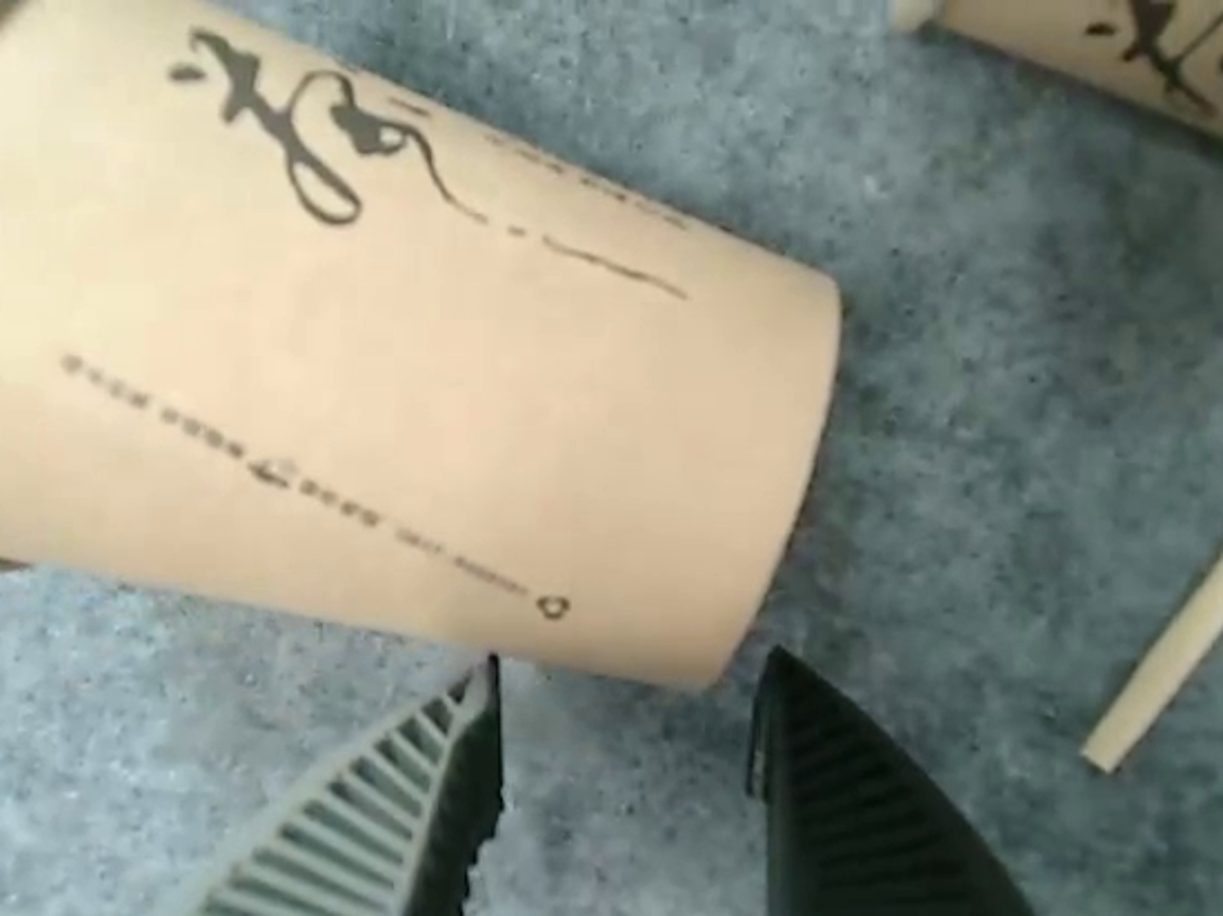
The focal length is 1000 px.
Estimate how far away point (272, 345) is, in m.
0.093
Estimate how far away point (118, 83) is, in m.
0.091
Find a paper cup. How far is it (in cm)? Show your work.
Position in the image: (388, 379)
Edges: (298, 612), (390, 82)
Apparent size = sqrt((390 - 298)^2 + (612 - 82)^2) = 538 px
Physical size ≈ 5.6 cm
Distance from the camera = focal length * physical size / apparent size = 1000 * 5.6 / 538 = 10.4 cm
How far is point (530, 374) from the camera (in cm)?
9.7
